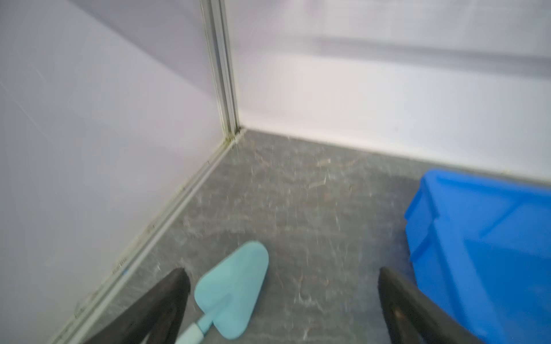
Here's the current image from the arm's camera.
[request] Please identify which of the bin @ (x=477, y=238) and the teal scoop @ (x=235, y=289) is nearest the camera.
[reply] the teal scoop
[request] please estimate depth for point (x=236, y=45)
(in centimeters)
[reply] 43 cm
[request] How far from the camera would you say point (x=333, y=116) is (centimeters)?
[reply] 46 cm
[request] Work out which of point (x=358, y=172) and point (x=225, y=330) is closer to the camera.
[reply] point (x=225, y=330)
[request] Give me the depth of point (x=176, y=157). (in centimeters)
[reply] 38 cm
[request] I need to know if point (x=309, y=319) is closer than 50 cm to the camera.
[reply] yes
